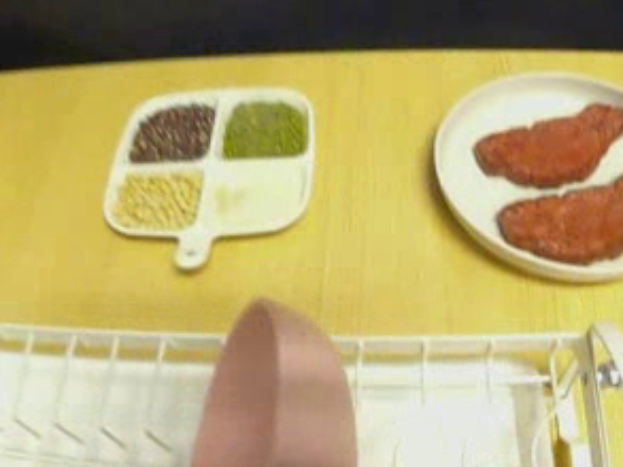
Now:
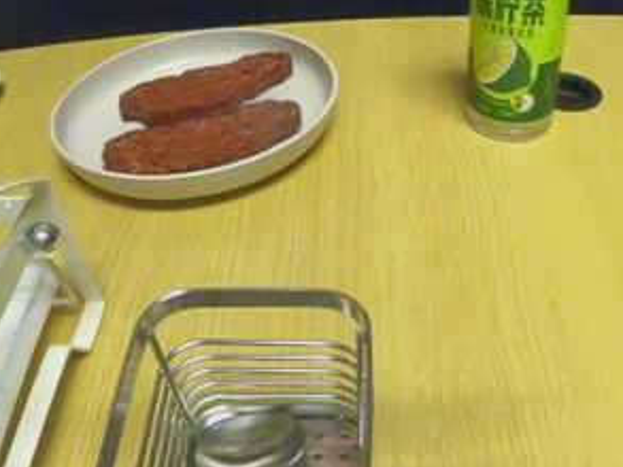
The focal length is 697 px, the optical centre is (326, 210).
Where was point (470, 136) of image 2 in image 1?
out of view
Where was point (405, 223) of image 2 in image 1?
out of view
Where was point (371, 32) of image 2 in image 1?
out of view
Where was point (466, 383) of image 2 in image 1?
out of view
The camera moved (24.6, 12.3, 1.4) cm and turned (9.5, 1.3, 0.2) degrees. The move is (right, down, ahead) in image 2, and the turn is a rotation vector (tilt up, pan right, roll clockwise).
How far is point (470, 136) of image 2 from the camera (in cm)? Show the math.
Match in image 1: out of view, so can't triangulate
Depth ≈ 43.1 cm
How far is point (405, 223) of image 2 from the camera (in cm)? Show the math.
Match in image 1: out of view, so can't triangulate
Depth ≈ 36.7 cm
